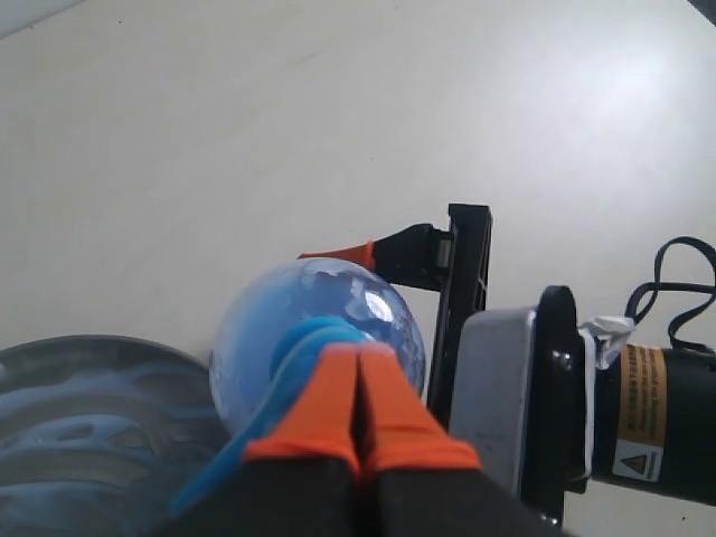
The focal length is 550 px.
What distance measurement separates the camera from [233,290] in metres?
0.380

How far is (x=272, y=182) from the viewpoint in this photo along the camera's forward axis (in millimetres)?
416

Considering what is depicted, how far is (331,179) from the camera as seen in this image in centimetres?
43.2

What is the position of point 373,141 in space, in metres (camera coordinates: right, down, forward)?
(0.014, -0.084, 0.455)

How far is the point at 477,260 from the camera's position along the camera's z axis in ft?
0.830

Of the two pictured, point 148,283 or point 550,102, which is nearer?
point 148,283

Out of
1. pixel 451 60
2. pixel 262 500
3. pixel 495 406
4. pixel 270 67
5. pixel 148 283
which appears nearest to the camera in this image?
pixel 262 500

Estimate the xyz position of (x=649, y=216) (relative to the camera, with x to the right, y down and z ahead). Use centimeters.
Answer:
(27.4, -2.5, 51.8)

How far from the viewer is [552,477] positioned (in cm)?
19.7

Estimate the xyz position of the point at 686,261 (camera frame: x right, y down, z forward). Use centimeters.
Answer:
(30.5, 1.6, 51.3)

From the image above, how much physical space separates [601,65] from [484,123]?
0.169m

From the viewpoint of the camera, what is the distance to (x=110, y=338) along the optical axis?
1.128 ft

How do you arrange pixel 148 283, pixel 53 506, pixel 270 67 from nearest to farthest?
pixel 53 506, pixel 148 283, pixel 270 67

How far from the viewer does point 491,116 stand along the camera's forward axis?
502 millimetres

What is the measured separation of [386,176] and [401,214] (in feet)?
0.113

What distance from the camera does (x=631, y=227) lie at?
506 millimetres

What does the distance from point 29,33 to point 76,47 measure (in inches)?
1.28

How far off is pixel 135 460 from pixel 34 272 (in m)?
0.132

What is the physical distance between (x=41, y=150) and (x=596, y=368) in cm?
36.2

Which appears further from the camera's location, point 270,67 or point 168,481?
point 270,67

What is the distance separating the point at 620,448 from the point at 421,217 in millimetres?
240

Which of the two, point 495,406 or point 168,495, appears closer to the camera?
point 495,406

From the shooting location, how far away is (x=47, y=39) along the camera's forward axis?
1.320ft
